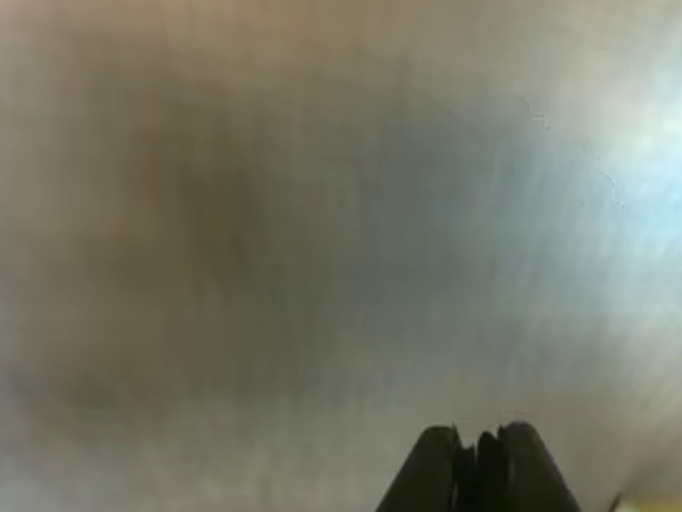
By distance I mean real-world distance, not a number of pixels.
Say how far the point at (440,231) is from the point at (126,423). Tell me briefly.
~50 mm
Can you measure the point at (248,328) to the point at (480,373)? Tell me briefly.
Around 40 mm.
Depth estimate for the point at (126,423), please. Answer in a sentence.
It's 114 mm away.
How far back from the lens is the point at (338,131)? Tell me briefly.
110 mm.
Estimate, in the real 3D scene, the distance from the point at (338,131) to the point at (563,380). Tell me briefly.
Approximately 62 mm.
